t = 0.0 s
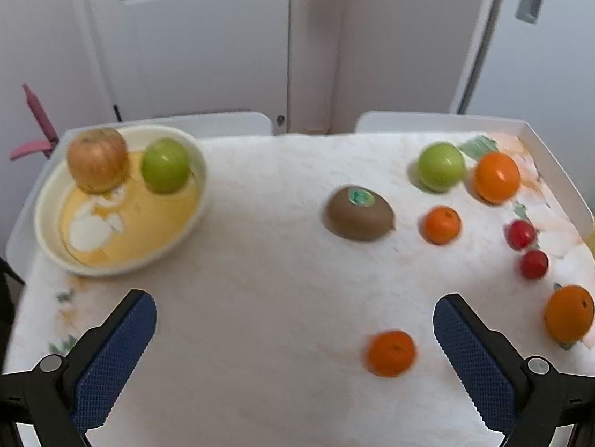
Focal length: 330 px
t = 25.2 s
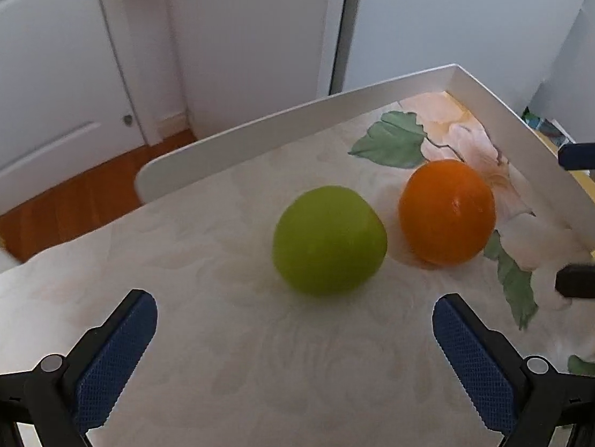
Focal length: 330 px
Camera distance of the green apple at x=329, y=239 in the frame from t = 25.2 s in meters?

0.141 m

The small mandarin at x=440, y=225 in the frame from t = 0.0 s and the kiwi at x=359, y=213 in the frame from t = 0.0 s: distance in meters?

0.081 m

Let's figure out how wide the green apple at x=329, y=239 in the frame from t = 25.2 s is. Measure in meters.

0.053 m

